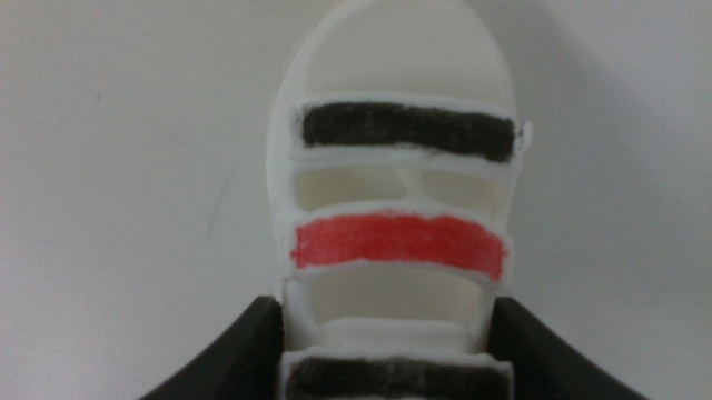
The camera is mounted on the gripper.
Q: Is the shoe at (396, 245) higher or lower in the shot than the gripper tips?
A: higher
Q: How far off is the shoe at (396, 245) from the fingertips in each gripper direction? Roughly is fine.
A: right: 1 millimeter, up: 34 millimeters, back: 22 millimeters
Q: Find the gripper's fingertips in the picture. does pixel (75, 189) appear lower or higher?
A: higher
